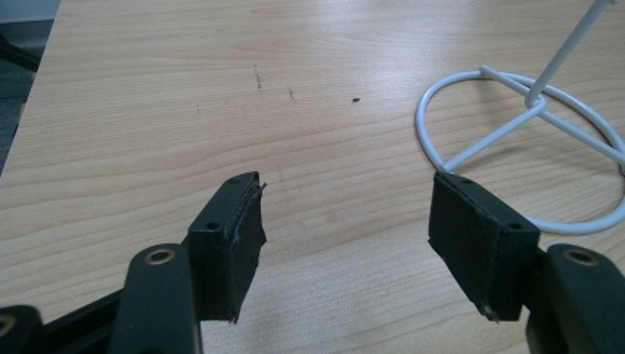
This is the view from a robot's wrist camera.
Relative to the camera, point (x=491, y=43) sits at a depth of 28.5 centimetres.
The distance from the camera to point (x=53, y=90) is 22.2 centimetres.
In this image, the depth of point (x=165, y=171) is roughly 18.6 centimetres.
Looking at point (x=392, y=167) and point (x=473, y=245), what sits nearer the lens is point (x=473, y=245).
